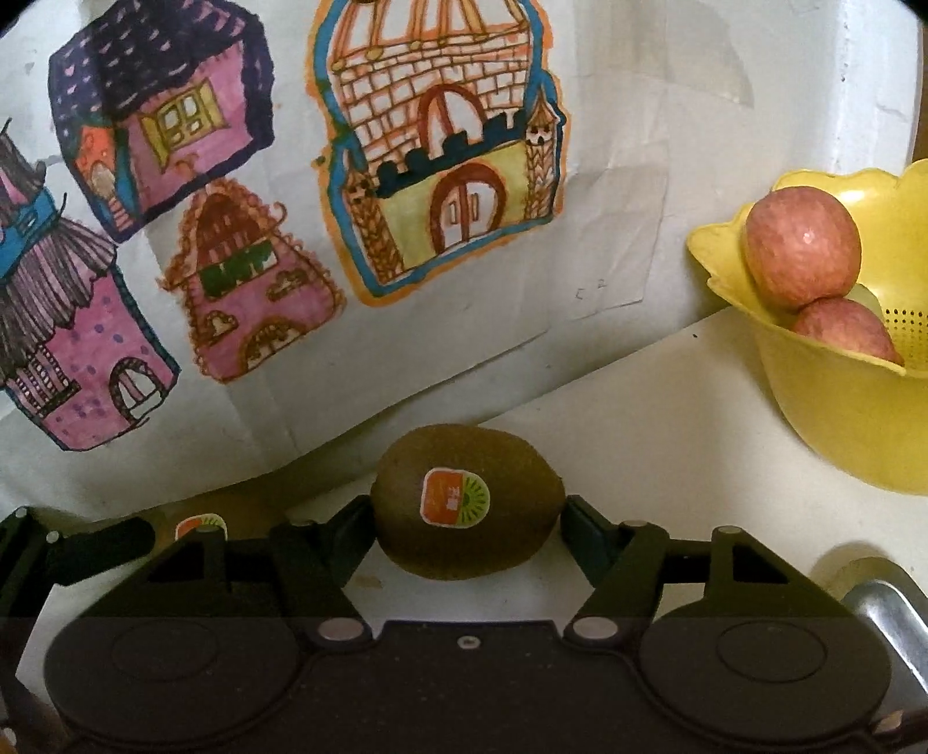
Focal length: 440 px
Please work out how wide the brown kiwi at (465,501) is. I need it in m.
Approximately 0.056 metres
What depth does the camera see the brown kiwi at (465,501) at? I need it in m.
Approximately 0.119 metres
